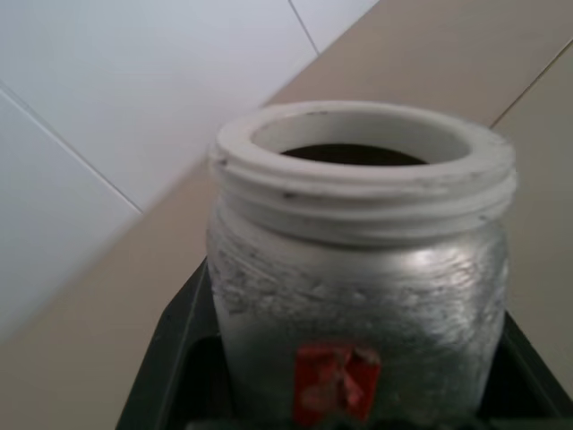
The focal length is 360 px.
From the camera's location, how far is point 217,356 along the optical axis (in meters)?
0.062

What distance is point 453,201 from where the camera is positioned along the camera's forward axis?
0.198ft

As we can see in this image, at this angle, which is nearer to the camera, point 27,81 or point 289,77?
point 27,81

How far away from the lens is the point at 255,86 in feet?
1.758

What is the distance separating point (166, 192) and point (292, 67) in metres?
0.275

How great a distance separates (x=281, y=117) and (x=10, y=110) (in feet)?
1.594

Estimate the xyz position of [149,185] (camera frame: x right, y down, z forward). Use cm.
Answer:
(-19.8, -4.4, 51.0)

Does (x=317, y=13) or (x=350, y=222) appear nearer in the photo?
(x=350, y=222)

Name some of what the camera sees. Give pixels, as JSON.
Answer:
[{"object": "jar", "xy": [359, 270]}]

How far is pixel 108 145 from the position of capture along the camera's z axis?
0.467 metres

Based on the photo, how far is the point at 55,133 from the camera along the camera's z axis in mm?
436

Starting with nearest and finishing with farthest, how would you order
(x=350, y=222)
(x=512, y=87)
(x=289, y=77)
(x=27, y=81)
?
1. (x=350, y=222)
2. (x=512, y=87)
3. (x=27, y=81)
4. (x=289, y=77)

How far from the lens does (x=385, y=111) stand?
0.066m

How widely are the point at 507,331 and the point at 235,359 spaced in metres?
0.051

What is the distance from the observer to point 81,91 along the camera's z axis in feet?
1.423

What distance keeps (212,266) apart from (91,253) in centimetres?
51.8

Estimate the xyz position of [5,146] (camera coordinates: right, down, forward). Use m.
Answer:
(-0.338, -0.084, 0.418)

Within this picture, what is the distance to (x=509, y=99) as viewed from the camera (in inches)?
10.42
